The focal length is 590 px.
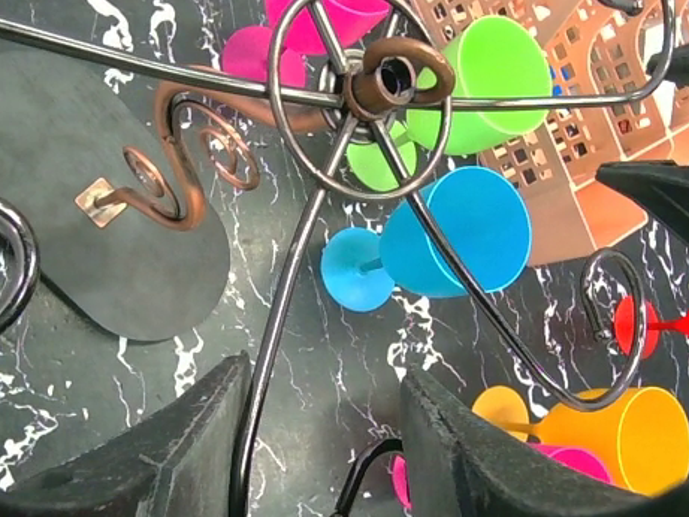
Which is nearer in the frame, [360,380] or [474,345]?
[360,380]

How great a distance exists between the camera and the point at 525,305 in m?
0.603

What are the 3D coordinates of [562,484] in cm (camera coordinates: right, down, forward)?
(2.7, 2.8, 7.0)

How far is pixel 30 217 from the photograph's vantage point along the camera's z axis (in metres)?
0.382

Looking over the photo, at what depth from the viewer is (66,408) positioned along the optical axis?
39.7 centimetres

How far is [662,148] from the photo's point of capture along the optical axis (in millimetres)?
616

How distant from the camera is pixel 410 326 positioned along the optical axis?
536 millimetres

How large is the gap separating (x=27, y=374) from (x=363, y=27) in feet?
1.054

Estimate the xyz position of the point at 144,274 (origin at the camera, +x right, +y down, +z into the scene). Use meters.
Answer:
(-0.146, 0.012, 0.424)

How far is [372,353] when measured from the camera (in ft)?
1.688

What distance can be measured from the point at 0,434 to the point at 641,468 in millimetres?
473

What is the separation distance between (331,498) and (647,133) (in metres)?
0.487

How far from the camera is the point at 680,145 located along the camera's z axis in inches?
26.83

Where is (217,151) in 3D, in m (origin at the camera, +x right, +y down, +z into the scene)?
(-0.102, -0.085, 0.475)

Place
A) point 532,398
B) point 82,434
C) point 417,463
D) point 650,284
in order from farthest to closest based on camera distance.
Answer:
point 650,284
point 532,398
point 82,434
point 417,463

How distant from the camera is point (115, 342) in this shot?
41.9 cm

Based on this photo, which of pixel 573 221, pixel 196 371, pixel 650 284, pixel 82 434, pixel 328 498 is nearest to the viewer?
pixel 82 434

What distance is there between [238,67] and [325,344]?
9.51 inches

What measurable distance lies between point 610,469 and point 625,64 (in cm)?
41.9

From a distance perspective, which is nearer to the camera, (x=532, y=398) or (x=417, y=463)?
(x=417, y=463)

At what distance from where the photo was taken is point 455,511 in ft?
0.277

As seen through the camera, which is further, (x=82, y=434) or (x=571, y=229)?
(x=571, y=229)

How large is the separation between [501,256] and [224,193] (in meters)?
0.222
